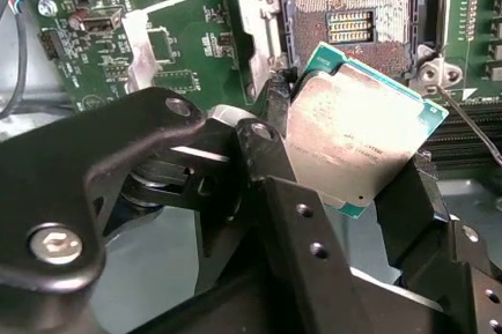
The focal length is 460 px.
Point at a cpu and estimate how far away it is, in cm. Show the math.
Pixel: (360, 136)
Opposite edges: (290, 103), (401, 164)
Apparent size = sqrt((401 - 290)**2 + (164 - 103)**2) = 127 px
Physical size ~ 4.0 cm
Distance from the camera = focal length * physical size / apparent size = 460 * 4.0 / 127 = 14.5 cm
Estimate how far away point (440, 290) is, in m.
0.102
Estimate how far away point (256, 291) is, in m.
0.075
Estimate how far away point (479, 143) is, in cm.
23.9
